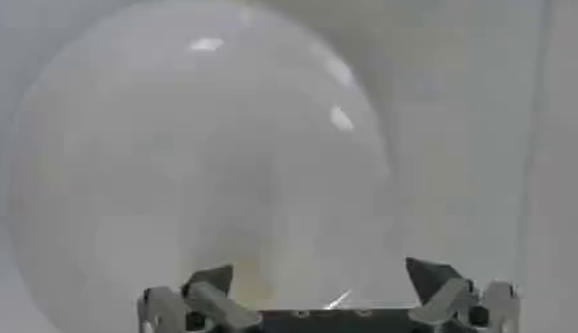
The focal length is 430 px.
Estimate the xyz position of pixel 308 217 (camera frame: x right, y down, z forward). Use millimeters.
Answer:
(18, 47, 395)

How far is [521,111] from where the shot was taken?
484 millimetres

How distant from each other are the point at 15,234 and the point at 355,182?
285mm

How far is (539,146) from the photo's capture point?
1.563 ft

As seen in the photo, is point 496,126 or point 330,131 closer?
point 330,131

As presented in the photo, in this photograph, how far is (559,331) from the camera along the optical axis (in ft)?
1.357

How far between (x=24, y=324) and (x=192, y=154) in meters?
0.179

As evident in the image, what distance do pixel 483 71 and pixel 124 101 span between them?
37.3 cm

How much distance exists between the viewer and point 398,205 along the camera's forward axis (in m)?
0.427

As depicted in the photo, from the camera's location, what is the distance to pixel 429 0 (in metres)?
0.443

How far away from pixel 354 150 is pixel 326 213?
0.065 metres

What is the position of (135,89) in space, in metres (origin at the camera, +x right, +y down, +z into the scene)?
(-0.123, -0.062, 0.345)

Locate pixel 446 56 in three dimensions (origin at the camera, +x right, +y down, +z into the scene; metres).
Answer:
(0.169, -0.117, 0.450)

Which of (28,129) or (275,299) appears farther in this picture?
(275,299)

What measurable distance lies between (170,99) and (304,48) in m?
0.130

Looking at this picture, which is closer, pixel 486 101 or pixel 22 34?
pixel 22 34

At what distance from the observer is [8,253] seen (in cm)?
31.9

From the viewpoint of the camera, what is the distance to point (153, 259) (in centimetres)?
35.1

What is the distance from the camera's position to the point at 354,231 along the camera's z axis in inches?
16.14

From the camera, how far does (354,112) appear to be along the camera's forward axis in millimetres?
406

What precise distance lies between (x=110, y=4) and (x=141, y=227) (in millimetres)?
181

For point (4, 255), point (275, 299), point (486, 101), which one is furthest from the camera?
point (486, 101)

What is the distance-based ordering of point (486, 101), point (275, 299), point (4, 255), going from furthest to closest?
point (486, 101), point (275, 299), point (4, 255)
